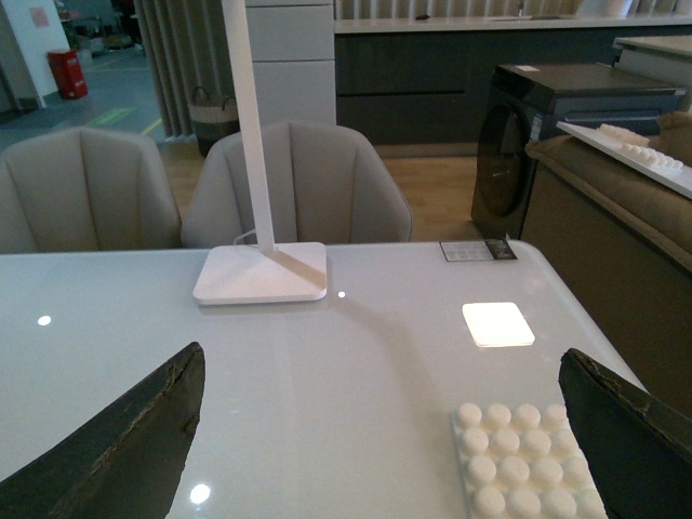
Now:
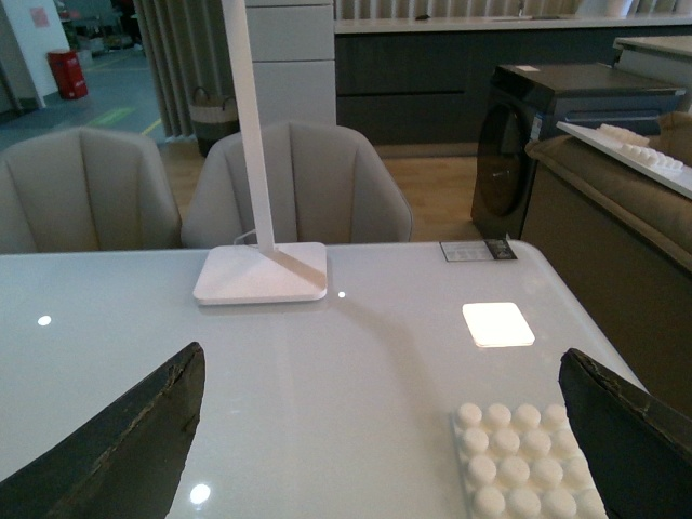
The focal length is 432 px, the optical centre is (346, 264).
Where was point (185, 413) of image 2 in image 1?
on the gripper
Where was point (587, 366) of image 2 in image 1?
on the gripper
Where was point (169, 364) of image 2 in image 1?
on the gripper
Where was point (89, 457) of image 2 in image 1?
on the gripper
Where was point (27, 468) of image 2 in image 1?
on the gripper
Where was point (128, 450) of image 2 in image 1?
on the gripper
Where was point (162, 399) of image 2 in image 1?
on the gripper
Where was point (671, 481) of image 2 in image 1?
on the gripper
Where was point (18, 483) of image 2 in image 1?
on the gripper
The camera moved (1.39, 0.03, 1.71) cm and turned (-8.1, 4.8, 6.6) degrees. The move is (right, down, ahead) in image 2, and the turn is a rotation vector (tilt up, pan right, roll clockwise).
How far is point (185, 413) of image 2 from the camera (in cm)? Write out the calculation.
Same point in image 1: it moves with the camera, so can't triangulate
Depth ≈ 8.8 cm
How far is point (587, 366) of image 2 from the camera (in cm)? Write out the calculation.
Same point in image 1: it moves with the camera, so can't triangulate
Depth ≈ 9.1 cm
